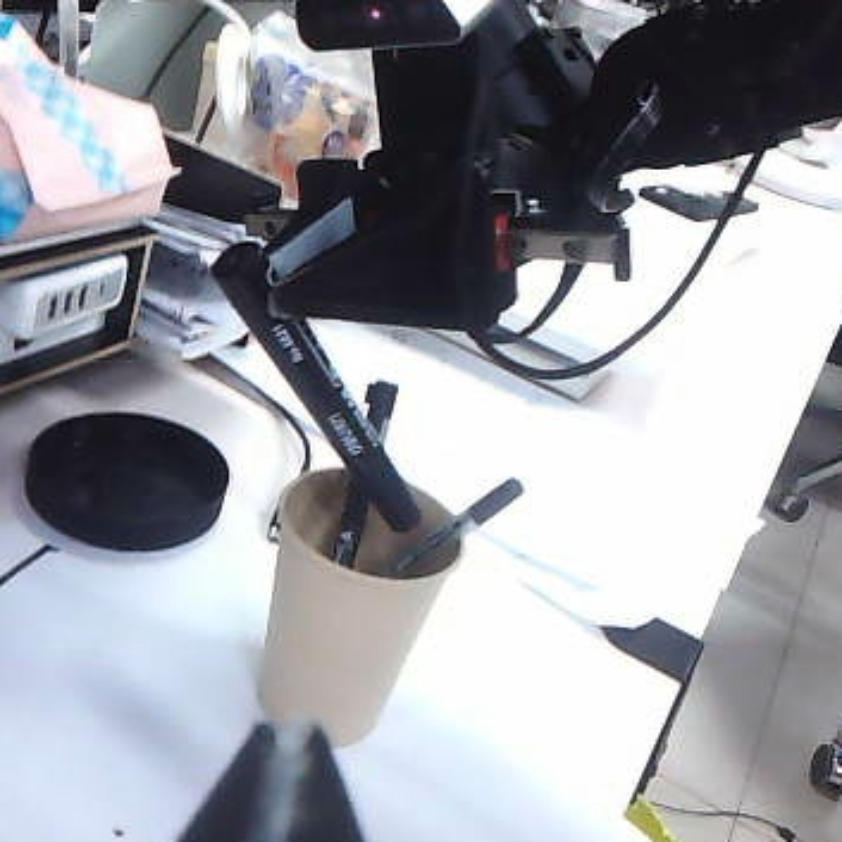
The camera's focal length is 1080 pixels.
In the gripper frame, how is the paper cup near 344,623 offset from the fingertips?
0.013 m to the left, 0.210 m down, 0.232 m forward
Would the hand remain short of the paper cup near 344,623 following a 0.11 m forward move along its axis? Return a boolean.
True
